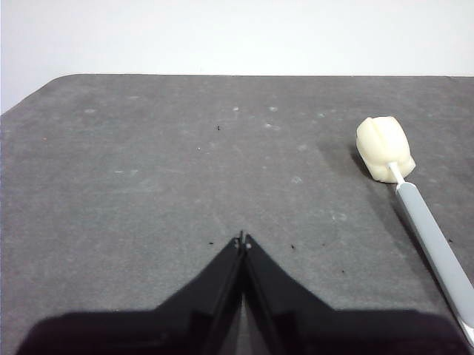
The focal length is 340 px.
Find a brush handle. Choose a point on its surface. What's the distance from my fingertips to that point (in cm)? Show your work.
Where the fingertips would meet: pixel (242, 245), depth ≈ 13.3 cm
Brush handle: pixel (458, 290), depth ≈ 24.4 cm
Forward = object depth - fingertip depth = 24.4 - 13.3 = 11.1 cm
Right of the fingertips ≈ 15.6 cm
Down from the fingertips ≈ 5.5 cm
Distance = √(forward² + right² + down²) = √(11.1² + 15.6² + 5.5²) = 19.9 cm
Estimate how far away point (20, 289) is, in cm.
25.1
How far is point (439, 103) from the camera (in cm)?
60.3
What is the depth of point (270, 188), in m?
0.370
